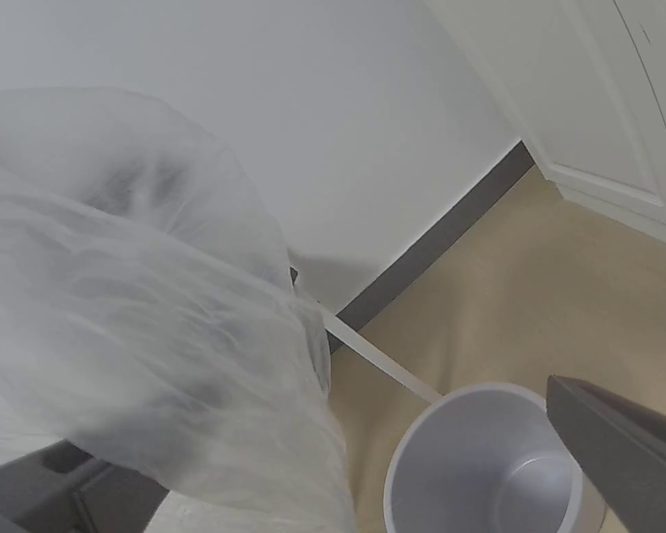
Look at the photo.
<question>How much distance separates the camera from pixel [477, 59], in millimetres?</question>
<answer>563</answer>
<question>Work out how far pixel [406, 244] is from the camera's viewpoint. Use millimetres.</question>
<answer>985</answer>
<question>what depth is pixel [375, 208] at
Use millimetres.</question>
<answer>925</answer>
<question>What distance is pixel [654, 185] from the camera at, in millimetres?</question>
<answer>390</answer>
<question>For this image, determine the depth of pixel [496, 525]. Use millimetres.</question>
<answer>454</answer>
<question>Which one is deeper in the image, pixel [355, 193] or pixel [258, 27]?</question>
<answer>pixel [355, 193]</answer>
